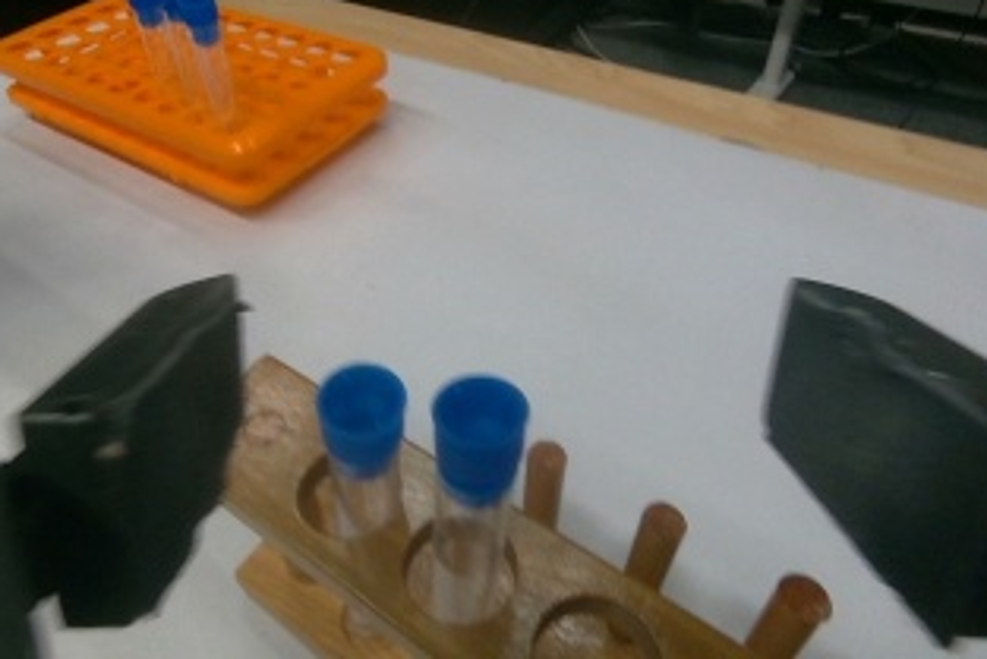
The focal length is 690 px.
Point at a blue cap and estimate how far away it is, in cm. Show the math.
Position in the image: (480, 408)
Edge pixels: (480, 376), (480, 502)
Apparent span = 502 - 376 = 126 px
Real span: about 2.1 cm
Distance = focal length * real span / apparent span = 690 * 2.1 / 126 = 11.5 cm
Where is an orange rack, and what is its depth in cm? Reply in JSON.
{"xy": [310, 99], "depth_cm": 36.3}
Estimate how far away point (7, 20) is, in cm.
107.3
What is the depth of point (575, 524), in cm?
23.0
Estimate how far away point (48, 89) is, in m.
0.408
